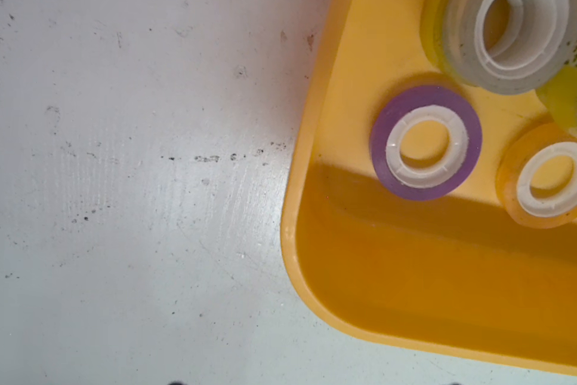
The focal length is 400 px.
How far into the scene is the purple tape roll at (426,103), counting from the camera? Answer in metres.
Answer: 0.184
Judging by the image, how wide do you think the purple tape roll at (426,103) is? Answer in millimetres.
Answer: 53
